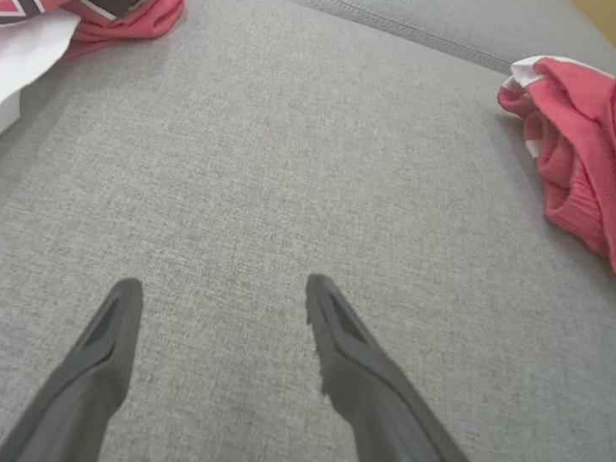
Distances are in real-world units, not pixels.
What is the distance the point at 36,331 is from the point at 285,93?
17.9 cm

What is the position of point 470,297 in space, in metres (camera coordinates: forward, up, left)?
(0.183, -0.027, -0.065)

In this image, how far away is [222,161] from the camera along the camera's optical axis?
185mm

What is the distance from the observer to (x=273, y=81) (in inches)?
9.60

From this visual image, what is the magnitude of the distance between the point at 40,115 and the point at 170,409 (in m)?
0.141

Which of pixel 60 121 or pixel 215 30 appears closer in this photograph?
pixel 60 121

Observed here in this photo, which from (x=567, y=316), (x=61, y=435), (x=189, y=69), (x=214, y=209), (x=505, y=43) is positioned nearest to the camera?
(x=61, y=435)

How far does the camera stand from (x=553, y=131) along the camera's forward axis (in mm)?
261

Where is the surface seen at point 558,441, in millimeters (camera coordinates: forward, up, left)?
(158, -74, -87)

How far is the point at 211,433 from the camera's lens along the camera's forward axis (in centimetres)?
11.8

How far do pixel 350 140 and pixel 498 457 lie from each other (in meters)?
0.152

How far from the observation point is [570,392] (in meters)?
0.172

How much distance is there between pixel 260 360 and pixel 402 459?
0.079m

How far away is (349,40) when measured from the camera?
331mm

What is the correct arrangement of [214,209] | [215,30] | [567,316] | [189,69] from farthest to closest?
[215,30]
[189,69]
[567,316]
[214,209]

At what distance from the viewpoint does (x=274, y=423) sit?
12.7 cm

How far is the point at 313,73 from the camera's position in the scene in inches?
10.49

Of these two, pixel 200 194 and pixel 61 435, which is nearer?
pixel 61 435

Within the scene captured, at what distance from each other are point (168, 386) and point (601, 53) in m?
0.783

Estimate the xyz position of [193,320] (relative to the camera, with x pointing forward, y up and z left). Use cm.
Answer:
(13.5, -3.0, 3.8)

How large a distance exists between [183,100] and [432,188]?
13.1cm

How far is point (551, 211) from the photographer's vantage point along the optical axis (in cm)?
22.9

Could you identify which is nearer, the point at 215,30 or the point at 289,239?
the point at 289,239
